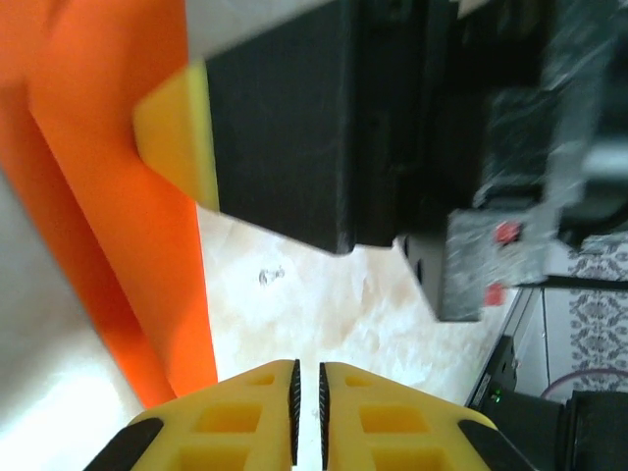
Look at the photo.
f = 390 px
distance camera the spot at pixel (399, 19)
1) 8 centimeters 2) 17 centimeters
1
distance camera the spot at pixel (464, 119)
1) 4 centimeters 2) 7 centimeters
2
distance camera the spot at pixel (275, 456)
1) 5 centimeters 2) 8 centimeters
1
